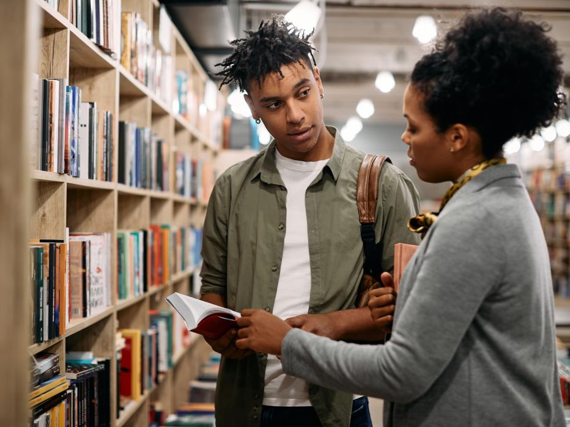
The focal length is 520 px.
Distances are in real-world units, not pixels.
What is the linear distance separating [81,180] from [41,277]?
0.40 m

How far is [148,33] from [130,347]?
5.05 feet

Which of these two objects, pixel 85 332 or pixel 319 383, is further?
pixel 85 332

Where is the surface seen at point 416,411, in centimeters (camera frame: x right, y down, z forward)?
(24, 37, 96)

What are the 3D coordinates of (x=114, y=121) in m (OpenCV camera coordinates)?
(-0.67, -0.36, 2.03)

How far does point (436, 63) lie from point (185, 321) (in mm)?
810

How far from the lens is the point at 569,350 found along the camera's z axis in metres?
3.44

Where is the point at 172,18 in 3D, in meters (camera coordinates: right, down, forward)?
(-0.73, -1.26, 3.33)

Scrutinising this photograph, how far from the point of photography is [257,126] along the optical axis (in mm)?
4896

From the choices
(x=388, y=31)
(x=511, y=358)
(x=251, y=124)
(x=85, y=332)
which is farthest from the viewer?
(x=388, y=31)

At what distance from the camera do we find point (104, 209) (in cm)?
201

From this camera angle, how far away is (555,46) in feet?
3.08

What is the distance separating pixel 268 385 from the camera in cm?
141

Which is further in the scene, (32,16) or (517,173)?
(517,173)

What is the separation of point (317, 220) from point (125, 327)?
1496 mm

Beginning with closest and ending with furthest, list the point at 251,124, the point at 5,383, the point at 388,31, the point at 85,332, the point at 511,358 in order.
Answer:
the point at 5,383 → the point at 511,358 → the point at 85,332 → the point at 251,124 → the point at 388,31

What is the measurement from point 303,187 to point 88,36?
0.94 metres

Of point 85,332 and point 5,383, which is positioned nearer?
point 5,383

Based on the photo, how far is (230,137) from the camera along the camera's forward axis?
191 inches

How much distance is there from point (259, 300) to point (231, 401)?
293mm

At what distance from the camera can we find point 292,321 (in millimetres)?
1312

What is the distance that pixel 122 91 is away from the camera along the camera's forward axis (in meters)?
2.44

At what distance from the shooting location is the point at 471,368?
91 centimetres
